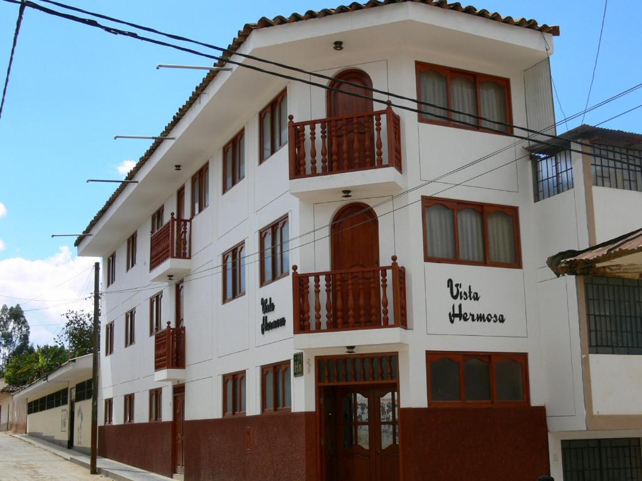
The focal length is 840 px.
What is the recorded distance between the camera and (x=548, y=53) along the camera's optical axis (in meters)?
16.3

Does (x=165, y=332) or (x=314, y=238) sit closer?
(x=314, y=238)

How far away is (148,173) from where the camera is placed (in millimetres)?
23609

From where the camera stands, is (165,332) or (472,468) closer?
(472,468)

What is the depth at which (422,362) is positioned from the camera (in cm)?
1473

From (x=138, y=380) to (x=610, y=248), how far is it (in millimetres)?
20447

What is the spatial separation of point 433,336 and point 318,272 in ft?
7.96

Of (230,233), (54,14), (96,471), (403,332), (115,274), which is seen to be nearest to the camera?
(54,14)

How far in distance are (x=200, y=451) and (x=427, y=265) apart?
8.59 metres

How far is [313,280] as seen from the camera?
50.8ft

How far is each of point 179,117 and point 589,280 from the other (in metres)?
10.5

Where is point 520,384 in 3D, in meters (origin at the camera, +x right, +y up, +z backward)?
(3.67, -2.65, -15.50)

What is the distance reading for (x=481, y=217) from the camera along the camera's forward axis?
1596 cm

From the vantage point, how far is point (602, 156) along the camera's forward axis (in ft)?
48.9

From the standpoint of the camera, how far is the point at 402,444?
1442 cm

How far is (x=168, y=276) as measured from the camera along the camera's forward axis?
23531 millimetres

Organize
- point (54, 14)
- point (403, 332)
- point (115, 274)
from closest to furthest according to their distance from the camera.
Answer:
point (54, 14), point (403, 332), point (115, 274)

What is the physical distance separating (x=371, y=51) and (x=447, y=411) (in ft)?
22.4

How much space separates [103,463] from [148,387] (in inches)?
177

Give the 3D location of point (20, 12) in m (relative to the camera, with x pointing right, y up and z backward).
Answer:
(-3.59, 2.72, -10.05)

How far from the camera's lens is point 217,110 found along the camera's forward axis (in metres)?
19.1

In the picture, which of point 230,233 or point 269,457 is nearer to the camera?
point 269,457

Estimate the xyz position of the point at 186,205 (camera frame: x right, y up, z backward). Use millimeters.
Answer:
(-3800, 983, -23812)
